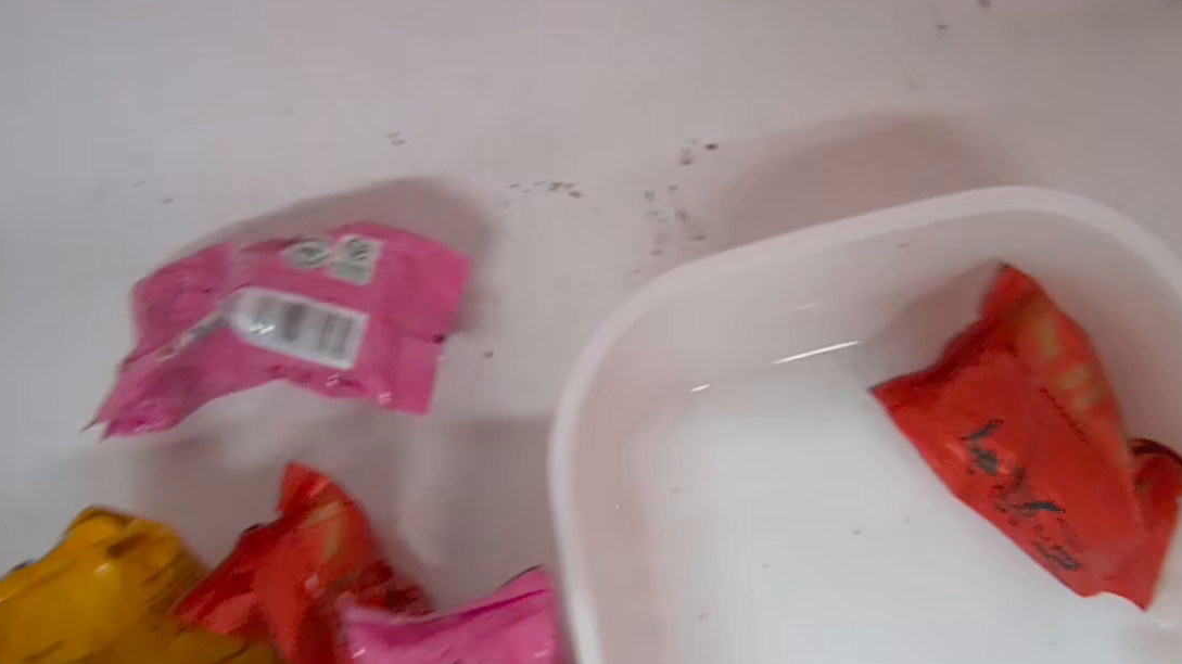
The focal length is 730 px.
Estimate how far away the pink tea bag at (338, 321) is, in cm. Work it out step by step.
True size ≈ 10.1 cm
Edges: (137, 336), (457, 313)
Apparent size = √((457 − 137)² + (336 − 313)²) = 321 px
Distance from the camera = focal length × true size ÷ apparent size = 730 × 10.1 ÷ 321 = 23.0 cm
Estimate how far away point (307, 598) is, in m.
0.205
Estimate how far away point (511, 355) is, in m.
0.255
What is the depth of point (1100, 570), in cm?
20.1
